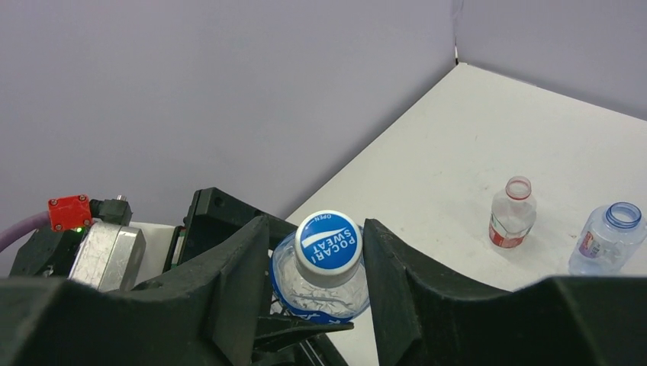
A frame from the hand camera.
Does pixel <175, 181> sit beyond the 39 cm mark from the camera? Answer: Yes.
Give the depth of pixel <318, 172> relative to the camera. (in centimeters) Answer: ~78.5 cm.
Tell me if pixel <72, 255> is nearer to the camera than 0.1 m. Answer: No.
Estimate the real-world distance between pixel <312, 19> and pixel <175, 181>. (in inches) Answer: ~14.8 in.
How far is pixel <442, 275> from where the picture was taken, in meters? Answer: ~0.082 m.
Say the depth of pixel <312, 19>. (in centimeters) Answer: ~58.5 cm.
